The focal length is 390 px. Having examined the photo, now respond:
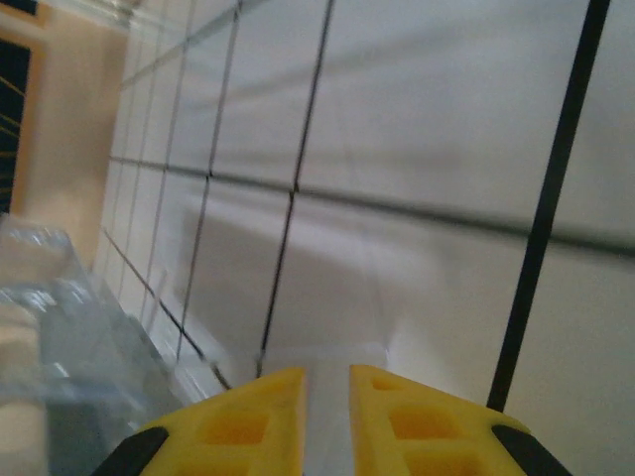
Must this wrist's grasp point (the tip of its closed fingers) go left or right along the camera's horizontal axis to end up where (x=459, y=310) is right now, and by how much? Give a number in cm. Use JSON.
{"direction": "right", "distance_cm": 3.3}

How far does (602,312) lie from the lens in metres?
0.073

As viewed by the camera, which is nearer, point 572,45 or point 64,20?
point 572,45

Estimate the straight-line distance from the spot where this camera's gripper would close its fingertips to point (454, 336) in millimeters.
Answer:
34

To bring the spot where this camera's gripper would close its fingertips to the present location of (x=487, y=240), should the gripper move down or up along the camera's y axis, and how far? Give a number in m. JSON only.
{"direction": "up", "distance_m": 0.035}

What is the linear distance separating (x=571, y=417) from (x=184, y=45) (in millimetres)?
346

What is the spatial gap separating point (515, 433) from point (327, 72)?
13.5cm

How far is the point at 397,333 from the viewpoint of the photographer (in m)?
0.111

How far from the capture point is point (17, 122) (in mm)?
560

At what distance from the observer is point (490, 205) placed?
0.093 m

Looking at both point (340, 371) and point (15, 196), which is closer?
point (340, 371)

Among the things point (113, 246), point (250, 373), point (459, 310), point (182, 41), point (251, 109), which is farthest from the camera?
point (113, 246)

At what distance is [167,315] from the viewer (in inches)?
10.94

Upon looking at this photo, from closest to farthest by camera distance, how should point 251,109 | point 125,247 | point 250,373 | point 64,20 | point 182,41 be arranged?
point 250,373
point 251,109
point 182,41
point 125,247
point 64,20

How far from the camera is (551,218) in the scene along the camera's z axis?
82mm

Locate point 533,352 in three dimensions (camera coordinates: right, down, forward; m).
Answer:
(0.045, 0.023, 0.082)

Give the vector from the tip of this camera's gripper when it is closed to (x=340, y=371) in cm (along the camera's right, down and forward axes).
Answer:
(0.6, 0.8, 3.6)

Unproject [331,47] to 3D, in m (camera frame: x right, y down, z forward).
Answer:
(0.006, -0.076, 0.151)

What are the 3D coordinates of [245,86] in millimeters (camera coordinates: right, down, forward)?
(-39, -84, 211)

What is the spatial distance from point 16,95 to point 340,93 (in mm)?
620

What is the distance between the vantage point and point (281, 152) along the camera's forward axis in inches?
6.85

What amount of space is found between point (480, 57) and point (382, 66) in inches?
1.43

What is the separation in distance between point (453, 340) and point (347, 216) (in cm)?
5.5

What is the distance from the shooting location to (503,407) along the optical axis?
86mm

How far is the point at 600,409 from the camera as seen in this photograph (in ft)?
0.235

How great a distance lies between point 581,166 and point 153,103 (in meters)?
0.388

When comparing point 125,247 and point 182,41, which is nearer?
point 182,41
